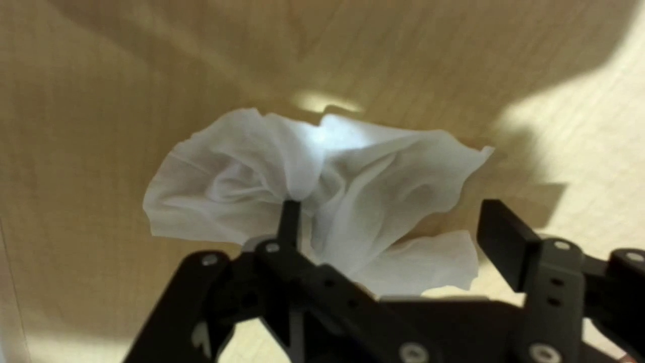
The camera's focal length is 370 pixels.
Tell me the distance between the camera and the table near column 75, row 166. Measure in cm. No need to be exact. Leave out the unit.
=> 16
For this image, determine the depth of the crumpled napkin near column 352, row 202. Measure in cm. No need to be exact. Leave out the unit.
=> 16
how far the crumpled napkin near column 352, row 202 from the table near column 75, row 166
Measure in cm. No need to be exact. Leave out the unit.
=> 12
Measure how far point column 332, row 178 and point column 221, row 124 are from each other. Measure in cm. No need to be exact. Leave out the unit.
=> 5
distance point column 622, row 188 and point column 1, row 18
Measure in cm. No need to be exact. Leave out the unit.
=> 26
